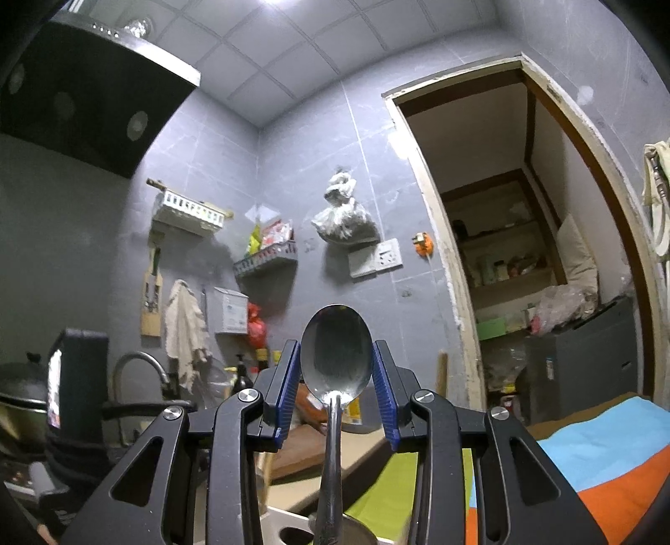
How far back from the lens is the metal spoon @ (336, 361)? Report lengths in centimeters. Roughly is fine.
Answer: 12 centimetres
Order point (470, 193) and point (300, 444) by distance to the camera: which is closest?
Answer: Point (300, 444)
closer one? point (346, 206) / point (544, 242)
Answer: Point (346, 206)
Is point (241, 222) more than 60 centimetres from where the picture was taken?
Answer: Yes
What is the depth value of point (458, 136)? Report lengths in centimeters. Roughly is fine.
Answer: 152 centimetres
